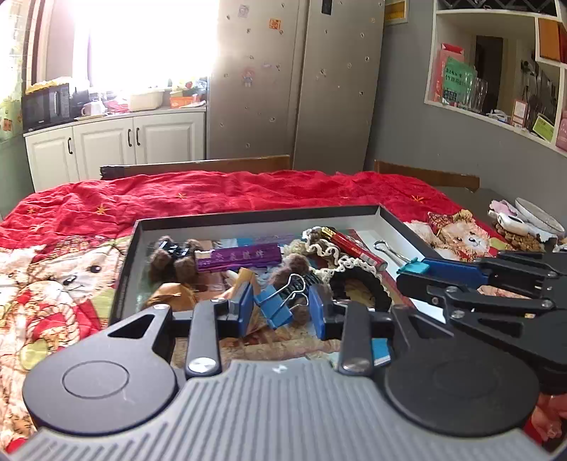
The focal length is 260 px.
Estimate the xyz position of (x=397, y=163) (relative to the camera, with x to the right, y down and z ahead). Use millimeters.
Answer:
(644, -345, 1336)

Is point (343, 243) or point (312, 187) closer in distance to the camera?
point (343, 243)

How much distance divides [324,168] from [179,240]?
1268mm

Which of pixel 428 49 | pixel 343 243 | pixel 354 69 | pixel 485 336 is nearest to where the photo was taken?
pixel 485 336

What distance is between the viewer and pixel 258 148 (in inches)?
51.53

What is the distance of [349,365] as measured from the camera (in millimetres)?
60

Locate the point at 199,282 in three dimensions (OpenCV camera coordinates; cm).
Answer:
(-7.8, 5.4, 24.0)

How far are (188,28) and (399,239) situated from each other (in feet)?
6.746

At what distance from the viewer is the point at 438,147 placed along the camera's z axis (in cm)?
104.7

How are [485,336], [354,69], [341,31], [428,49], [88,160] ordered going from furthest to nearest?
1. [88,160]
2. [354,69]
3. [341,31]
4. [428,49]
5. [485,336]

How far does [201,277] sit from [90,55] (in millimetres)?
2234

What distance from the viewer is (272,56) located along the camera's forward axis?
1085 mm

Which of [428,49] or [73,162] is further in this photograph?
[73,162]

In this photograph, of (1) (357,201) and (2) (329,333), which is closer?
(2) (329,333)

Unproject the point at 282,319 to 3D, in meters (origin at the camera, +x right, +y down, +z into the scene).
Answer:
(0.001, 0.050, 0.135)

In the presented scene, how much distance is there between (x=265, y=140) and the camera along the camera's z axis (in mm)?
1296

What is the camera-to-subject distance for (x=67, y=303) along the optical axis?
19.2 cm

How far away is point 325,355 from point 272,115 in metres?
1.243

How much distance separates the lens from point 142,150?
1.445 meters

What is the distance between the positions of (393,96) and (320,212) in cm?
131.4

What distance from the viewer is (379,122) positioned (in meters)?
1.421

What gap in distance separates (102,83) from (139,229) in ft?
6.685

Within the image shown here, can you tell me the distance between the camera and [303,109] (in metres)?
1.265
